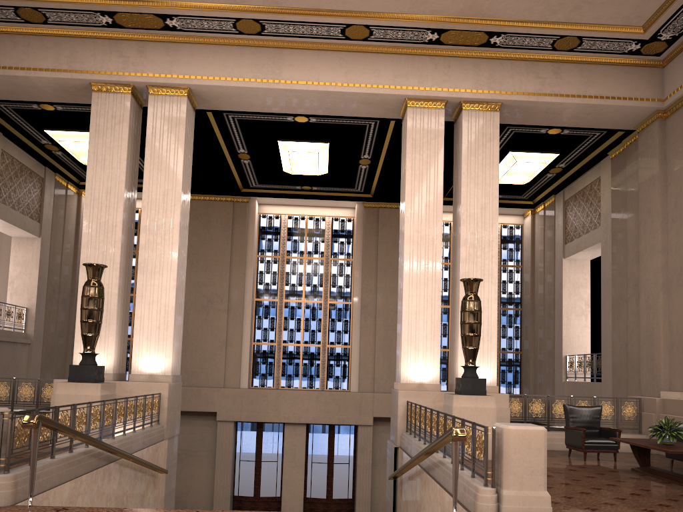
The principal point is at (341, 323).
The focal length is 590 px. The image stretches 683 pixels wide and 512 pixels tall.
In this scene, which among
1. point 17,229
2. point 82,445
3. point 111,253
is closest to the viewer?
point 82,445

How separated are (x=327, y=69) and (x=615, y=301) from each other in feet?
25.3

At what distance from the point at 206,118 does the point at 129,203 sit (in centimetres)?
264

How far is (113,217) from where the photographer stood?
10.5 metres

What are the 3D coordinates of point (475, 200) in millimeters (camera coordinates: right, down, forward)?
(2461, -2266, 10814)

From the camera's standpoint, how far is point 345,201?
17.6m

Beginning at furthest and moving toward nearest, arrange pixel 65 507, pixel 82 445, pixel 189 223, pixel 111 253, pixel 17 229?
1. pixel 189 223
2. pixel 17 229
3. pixel 111 253
4. pixel 82 445
5. pixel 65 507

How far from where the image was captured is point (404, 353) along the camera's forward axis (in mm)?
10528

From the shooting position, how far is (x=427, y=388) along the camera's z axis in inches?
412

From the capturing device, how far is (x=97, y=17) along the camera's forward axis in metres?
10.2

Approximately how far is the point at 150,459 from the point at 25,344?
25.3 feet

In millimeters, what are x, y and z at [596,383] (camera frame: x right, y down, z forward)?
(5907, 1380, 13607)

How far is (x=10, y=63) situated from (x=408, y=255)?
26.0ft

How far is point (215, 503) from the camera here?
1646cm

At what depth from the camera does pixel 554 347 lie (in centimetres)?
1600

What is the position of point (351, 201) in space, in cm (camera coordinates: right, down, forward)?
(31, -365, 1751)

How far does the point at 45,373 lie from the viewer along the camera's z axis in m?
15.7

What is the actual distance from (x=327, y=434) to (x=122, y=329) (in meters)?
7.97

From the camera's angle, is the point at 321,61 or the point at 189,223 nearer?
the point at 321,61

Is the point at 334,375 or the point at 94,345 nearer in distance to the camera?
the point at 94,345

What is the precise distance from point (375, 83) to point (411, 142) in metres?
1.26

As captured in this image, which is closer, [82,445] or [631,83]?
[82,445]

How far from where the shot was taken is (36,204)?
1504cm
